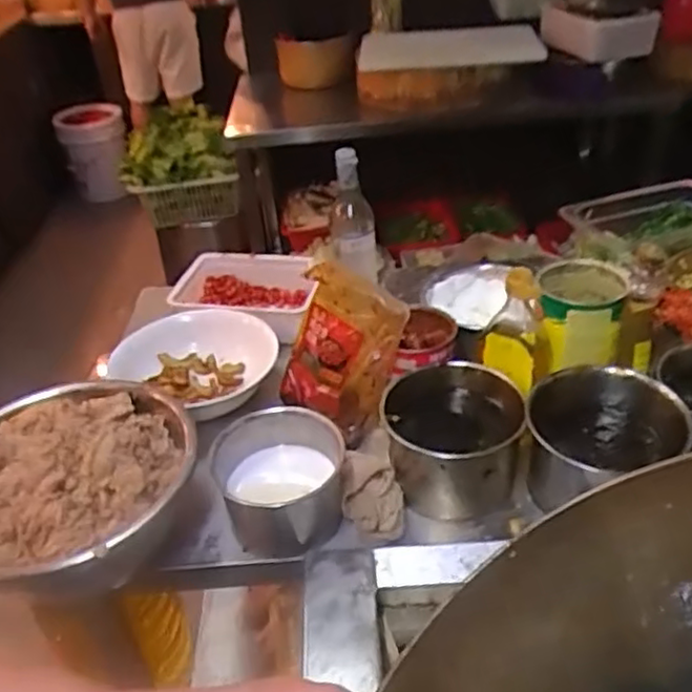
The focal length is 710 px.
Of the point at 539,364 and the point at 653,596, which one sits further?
the point at 539,364

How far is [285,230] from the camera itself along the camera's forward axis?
7.216 ft

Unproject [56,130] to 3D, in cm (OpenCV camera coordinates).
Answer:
(-99.4, -73.8, 243.8)

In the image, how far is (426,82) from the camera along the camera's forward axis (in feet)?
5.267

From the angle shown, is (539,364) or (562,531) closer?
(562,531)

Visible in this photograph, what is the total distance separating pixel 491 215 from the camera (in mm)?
2265

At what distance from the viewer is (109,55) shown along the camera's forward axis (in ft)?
7.549

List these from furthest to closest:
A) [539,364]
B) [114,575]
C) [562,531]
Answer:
1. [539,364]
2. [114,575]
3. [562,531]

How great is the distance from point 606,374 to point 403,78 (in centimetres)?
103.4

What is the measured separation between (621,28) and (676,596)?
1.514m

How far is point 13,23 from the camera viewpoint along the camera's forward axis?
2.217 meters

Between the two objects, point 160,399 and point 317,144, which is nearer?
point 160,399

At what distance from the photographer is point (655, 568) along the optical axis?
1.247 feet

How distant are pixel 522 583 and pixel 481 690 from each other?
0.064m

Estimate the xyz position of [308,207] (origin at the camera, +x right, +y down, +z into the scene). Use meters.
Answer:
(-0.112, -0.410, 2.110)

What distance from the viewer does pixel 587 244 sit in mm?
1095

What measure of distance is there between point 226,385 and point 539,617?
0.613 metres

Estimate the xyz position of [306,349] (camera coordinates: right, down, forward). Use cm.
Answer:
(-4.9, 0.4, 87.3)

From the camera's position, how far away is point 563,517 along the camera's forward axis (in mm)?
355

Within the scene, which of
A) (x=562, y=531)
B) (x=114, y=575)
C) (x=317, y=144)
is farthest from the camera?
(x=317, y=144)

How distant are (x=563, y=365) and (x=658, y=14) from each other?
114.8 cm

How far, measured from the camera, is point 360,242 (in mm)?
1032

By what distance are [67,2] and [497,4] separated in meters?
1.230
